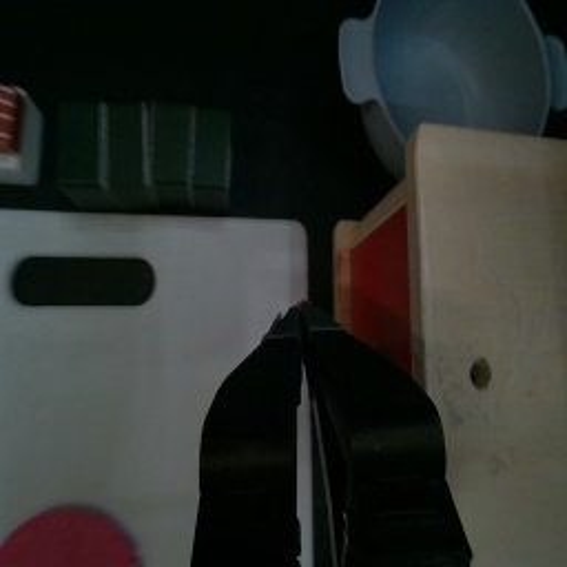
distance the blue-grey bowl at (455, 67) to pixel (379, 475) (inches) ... 10.0
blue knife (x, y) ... Not in view
